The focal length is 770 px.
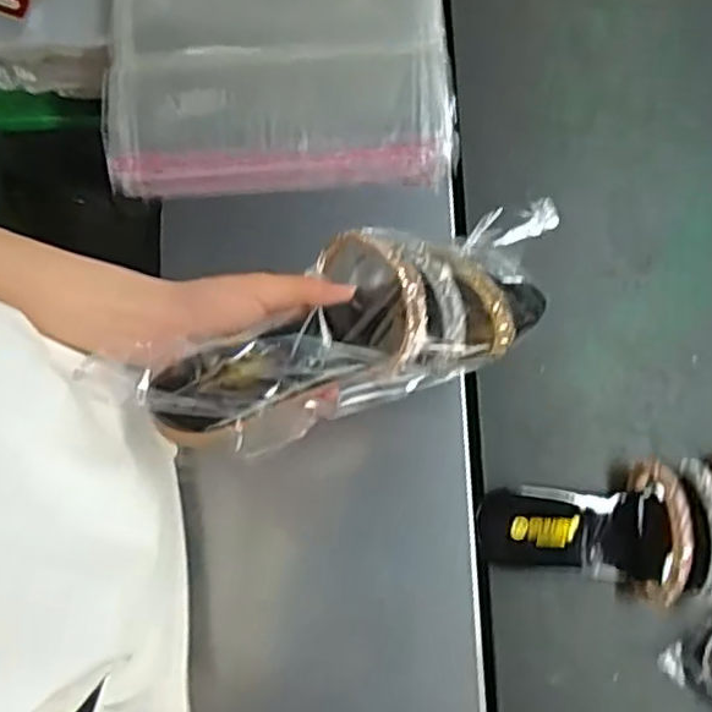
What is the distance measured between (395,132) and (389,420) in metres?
0.28

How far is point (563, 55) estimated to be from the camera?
646 mm

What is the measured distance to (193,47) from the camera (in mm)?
649

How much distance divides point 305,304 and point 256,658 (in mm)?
349

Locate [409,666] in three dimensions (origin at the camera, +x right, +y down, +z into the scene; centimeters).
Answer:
(4.2, 24.8, 62.3)

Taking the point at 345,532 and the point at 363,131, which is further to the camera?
the point at 345,532

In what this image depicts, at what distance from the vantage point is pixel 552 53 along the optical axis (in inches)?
25.60

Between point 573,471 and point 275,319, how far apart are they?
287mm

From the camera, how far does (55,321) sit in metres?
0.42

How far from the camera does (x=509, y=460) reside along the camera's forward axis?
601mm

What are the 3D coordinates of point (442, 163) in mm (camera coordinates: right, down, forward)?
(68, -152, 602)

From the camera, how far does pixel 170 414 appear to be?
1.270 ft

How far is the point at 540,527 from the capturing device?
0.58 m

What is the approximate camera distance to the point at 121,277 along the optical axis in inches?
17.19

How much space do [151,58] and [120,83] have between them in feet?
0.12

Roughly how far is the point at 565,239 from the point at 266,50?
299 millimetres

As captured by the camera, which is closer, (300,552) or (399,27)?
(399,27)

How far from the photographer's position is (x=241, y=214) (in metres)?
0.63

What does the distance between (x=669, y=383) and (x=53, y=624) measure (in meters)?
0.49

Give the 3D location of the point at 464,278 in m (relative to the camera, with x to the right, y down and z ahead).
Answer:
(0.062, -0.045, 0.438)
